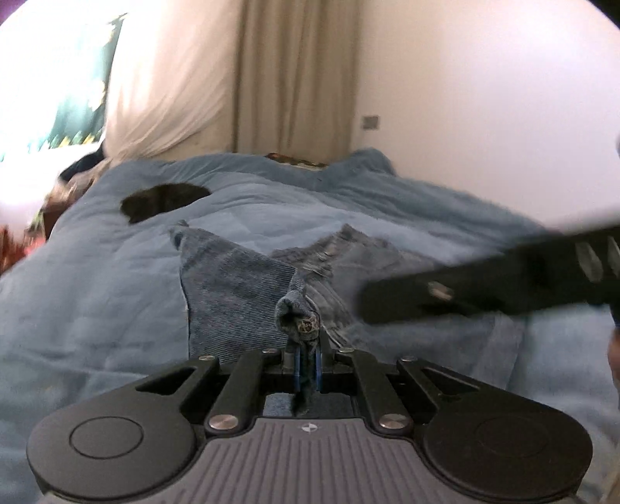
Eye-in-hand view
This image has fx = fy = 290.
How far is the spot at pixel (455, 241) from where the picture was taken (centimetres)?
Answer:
about 80 centimetres
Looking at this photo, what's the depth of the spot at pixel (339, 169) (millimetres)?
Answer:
about 1542 millimetres
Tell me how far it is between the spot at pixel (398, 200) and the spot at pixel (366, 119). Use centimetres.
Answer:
about 89 centimetres
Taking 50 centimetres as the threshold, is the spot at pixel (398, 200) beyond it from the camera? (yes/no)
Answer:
yes
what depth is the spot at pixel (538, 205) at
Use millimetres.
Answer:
about 789 millimetres
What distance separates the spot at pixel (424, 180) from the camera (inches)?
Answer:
about 52 inches
